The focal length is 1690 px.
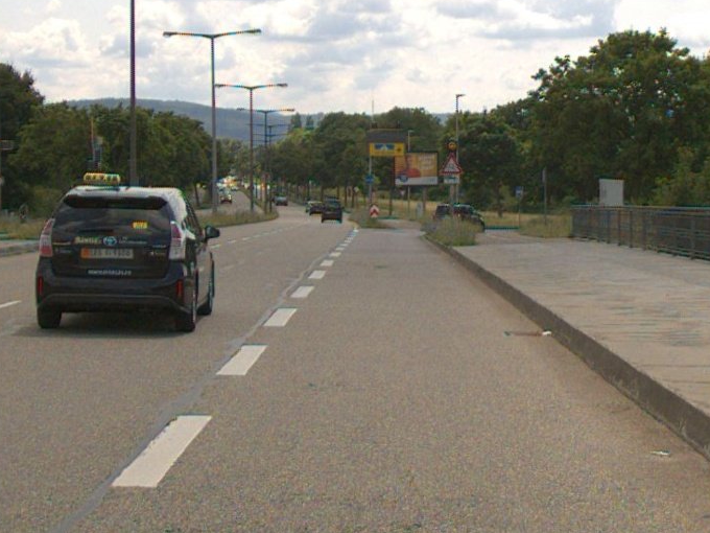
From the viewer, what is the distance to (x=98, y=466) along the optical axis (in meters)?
9.21

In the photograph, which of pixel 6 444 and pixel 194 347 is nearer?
pixel 6 444

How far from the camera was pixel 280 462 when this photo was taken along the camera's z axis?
31.3 feet

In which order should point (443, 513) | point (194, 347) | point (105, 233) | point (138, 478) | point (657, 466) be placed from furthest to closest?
point (105, 233)
point (194, 347)
point (657, 466)
point (138, 478)
point (443, 513)

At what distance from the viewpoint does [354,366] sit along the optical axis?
14.9 meters

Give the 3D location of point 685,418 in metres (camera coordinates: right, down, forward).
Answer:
(2.23, 0.98, 11.39)

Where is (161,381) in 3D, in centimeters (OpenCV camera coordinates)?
(-153, 87, 1348)

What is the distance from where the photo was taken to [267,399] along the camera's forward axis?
12.4 metres

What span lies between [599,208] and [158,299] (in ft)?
112

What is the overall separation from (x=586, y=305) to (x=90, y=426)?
389 inches

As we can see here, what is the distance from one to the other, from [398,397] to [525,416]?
127 cm

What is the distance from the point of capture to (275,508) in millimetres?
8056

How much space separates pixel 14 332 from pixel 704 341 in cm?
720

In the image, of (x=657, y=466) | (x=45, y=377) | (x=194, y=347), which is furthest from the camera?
(x=194, y=347)

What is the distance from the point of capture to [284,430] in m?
10.7

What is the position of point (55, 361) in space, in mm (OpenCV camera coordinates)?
(-2602, 776, 14801)

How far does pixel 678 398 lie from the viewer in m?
11.7

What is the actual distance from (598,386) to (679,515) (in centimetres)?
549

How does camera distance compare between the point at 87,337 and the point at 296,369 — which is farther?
the point at 87,337

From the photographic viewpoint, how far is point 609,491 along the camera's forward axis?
8650 mm

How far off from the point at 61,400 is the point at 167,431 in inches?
71.8

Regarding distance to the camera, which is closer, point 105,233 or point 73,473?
point 73,473

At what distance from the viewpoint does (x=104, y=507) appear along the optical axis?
8.04 metres
